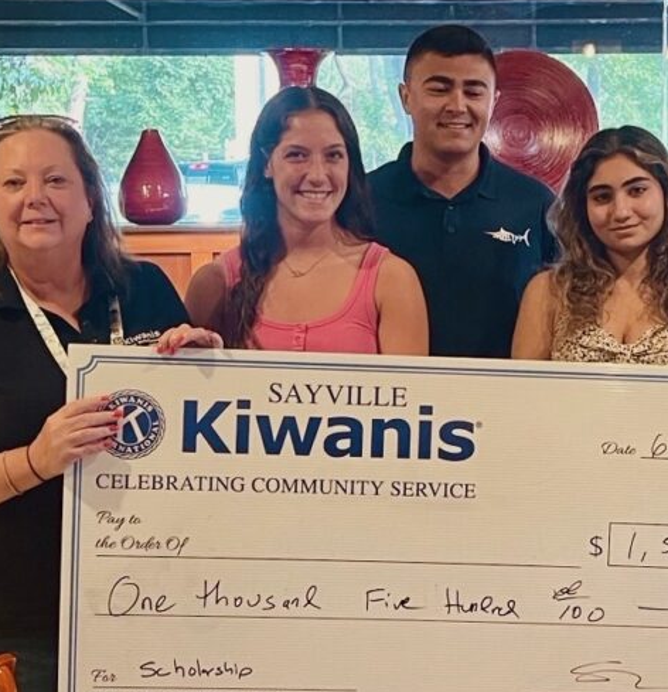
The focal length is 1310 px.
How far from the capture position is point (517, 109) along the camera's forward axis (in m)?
4.32

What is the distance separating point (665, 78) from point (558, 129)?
76 cm

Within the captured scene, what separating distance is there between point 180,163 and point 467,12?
1.17m

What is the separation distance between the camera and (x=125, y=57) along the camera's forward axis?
197 inches

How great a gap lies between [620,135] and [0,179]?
0.96m

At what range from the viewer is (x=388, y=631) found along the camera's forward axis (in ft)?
6.56

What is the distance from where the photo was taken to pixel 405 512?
1999 millimetres

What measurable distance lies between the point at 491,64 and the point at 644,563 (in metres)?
0.98

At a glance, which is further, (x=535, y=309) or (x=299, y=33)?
(x=299, y=33)

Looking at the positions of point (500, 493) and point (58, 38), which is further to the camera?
point (58, 38)

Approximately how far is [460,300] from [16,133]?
79 cm

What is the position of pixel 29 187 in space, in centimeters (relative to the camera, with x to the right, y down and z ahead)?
(-44, -23, 200)

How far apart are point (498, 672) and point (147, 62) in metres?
3.50

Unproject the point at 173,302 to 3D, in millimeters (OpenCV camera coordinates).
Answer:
(-253, -67, 2145)

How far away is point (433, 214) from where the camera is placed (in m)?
2.42

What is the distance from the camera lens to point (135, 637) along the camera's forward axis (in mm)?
2000

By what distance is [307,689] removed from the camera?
2009mm

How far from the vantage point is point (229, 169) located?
4962 mm

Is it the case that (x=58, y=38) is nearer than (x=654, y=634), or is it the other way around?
(x=654, y=634)

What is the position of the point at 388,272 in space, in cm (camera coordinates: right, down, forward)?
(9, -12, 215)

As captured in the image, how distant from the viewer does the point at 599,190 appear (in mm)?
2118
